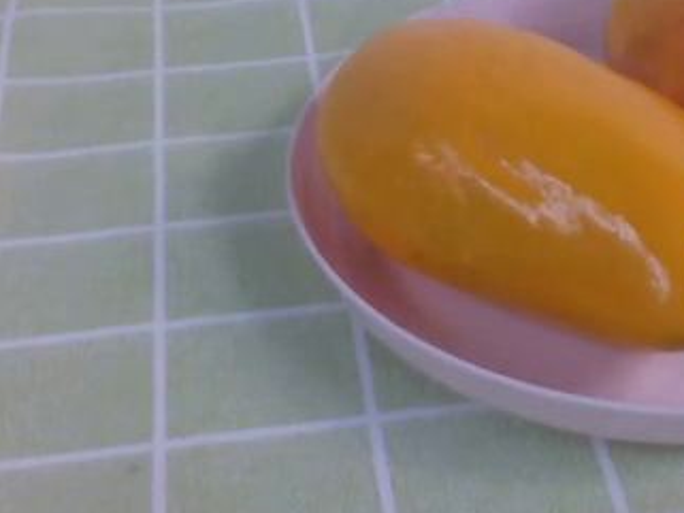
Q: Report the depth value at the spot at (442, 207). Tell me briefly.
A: The spot at (442, 207) appears at a camera distance of 27.5 centimetres.
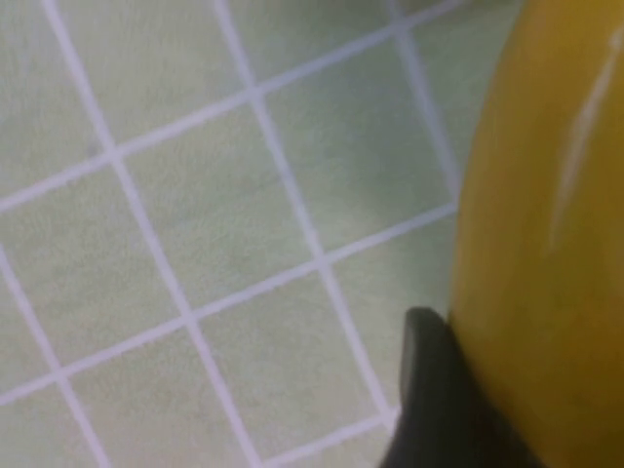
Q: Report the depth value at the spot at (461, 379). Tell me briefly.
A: The spot at (461, 379) appears at a camera distance of 8.8 centimetres.
